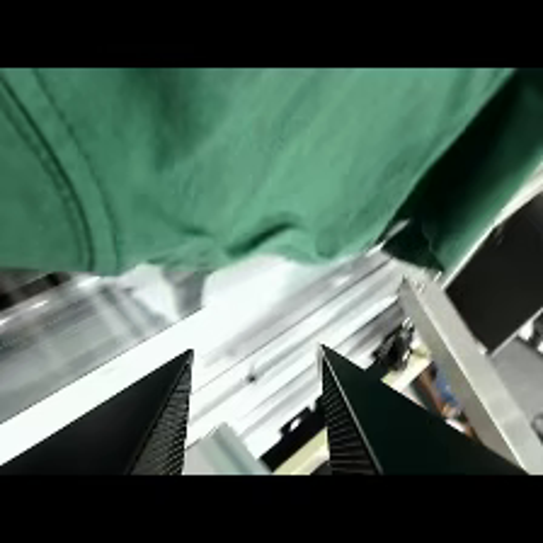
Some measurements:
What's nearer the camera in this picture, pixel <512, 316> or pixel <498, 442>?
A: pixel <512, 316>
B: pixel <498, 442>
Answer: B
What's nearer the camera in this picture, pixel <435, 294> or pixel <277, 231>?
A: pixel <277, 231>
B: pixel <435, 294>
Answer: A
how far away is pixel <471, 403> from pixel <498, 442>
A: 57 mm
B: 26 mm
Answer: B
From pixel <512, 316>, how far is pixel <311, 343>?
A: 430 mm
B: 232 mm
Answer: B
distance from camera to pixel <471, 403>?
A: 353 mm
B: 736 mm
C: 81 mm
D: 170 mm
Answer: A
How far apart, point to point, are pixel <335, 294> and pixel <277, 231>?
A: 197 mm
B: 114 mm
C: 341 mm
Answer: B
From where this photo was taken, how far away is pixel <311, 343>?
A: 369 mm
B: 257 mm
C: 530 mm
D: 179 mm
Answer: A
